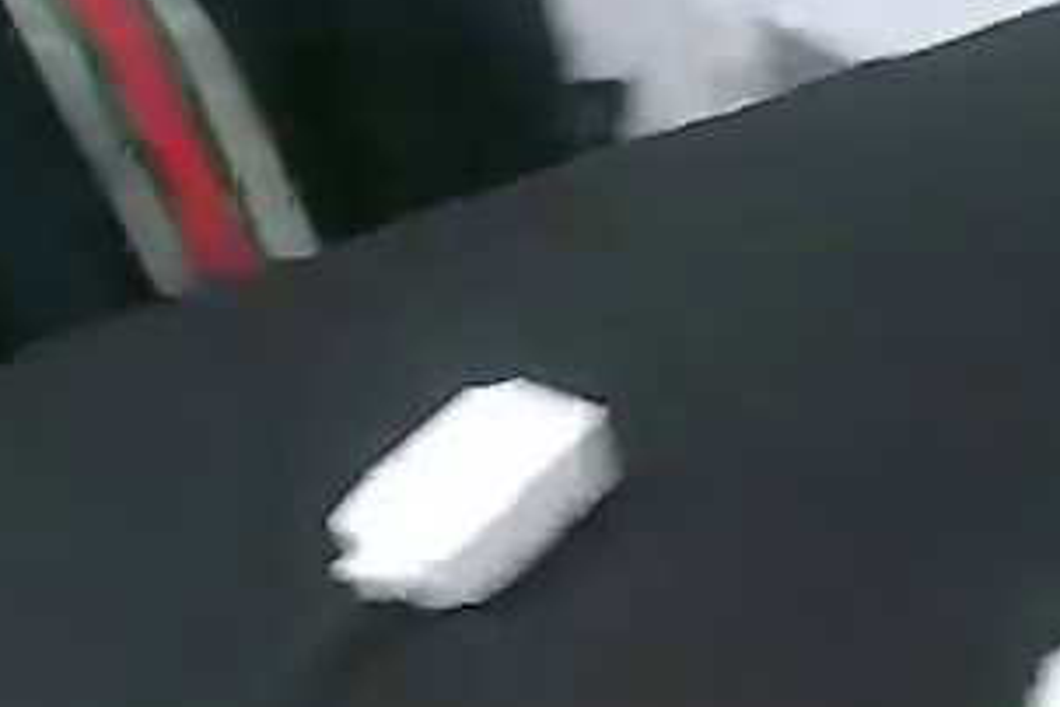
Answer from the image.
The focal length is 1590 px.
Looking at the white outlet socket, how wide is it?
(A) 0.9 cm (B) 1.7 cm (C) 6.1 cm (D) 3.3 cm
(C)
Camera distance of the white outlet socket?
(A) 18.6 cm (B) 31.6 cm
(B)
